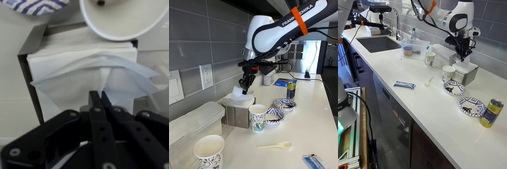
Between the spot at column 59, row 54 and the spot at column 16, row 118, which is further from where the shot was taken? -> The spot at column 16, row 118
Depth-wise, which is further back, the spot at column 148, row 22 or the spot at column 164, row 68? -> The spot at column 164, row 68
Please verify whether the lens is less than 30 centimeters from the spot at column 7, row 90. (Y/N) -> N
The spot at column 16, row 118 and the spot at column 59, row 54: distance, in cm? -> ~19.3 centimeters
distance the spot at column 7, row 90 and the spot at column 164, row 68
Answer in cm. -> ~31.5 centimeters
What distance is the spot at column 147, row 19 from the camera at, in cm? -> ~19.6 centimeters
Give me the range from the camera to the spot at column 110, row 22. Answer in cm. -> ~21.9 centimeters
